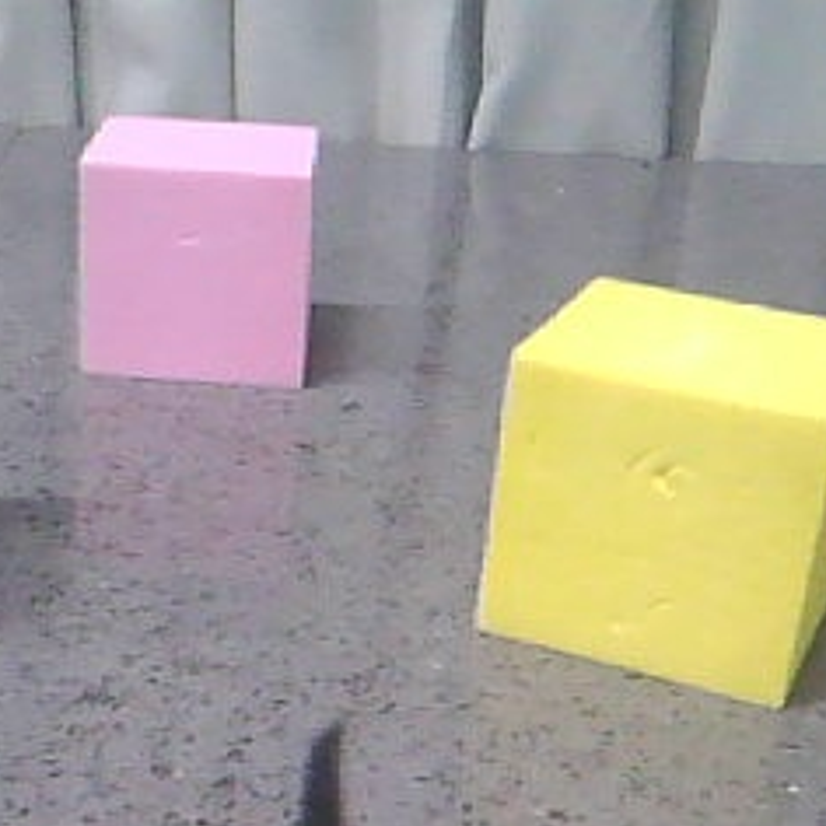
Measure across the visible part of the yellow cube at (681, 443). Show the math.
Real size ≈ 7.9 cm
Opposite edges: (634, 665), (712, 299)
Size in pixels = √((712 − 634)² + (665 − 299)²) = 374 px
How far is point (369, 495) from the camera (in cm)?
41.1
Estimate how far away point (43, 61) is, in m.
0.750
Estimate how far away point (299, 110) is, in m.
0.758
